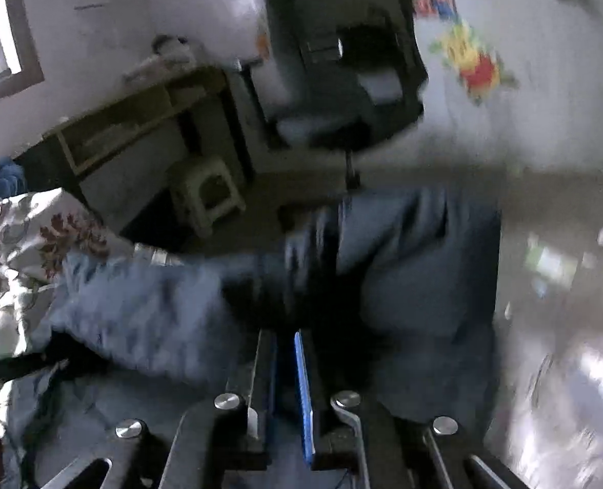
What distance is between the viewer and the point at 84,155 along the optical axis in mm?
695

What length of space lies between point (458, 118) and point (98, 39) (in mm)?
1768

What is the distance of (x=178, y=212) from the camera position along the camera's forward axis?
1416mm

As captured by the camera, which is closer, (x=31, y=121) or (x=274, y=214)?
(x=31, y=121)

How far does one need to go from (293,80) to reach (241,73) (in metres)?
0.162

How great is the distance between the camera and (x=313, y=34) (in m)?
0.590

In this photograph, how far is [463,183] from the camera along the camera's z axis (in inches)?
53.20

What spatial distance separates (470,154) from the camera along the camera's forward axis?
145.5 cm

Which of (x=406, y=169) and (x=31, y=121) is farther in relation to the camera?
(x=406, y=169)

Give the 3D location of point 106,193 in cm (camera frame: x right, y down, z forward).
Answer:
(-84.4, -23.4, 117.5)

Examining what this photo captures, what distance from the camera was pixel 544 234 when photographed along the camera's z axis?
38.50 inches

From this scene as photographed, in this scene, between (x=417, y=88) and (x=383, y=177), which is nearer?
(x=417, y=88)

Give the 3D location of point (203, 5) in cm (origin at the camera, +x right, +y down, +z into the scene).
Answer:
(-47.7, -124.9, 122.1)

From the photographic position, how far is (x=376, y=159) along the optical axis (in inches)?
63.77

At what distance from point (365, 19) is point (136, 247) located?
2.499 ft

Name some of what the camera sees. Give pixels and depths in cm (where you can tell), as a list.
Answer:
- wooden desk [143,128]: 91.7 cm
- jacket [410,256]
- stool [210,194]: 138.9 cm

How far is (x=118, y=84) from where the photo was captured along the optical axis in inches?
45.34

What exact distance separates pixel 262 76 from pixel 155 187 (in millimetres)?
796
